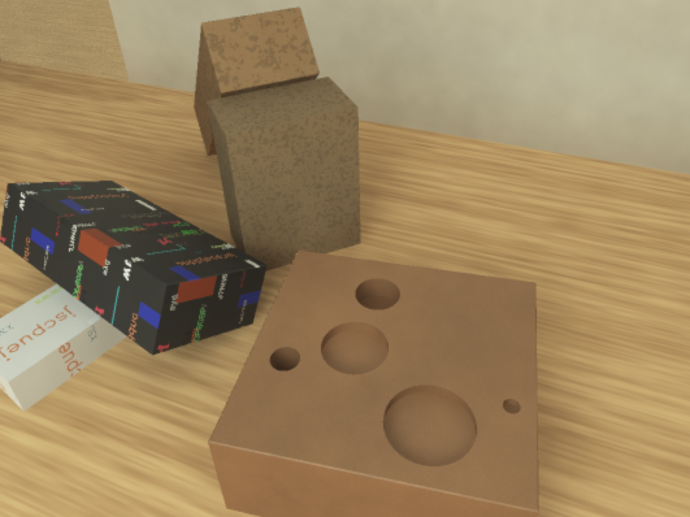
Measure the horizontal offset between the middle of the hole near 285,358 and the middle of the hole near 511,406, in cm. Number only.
10

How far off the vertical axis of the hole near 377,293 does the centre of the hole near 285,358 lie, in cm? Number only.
6

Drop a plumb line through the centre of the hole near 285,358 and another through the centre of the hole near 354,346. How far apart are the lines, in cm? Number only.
3

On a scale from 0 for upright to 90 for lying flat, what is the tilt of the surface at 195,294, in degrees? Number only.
0

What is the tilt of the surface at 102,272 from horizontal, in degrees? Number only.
63

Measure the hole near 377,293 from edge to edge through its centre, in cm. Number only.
2

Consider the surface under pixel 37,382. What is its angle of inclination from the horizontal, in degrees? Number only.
90

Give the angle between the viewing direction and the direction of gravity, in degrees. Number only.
49

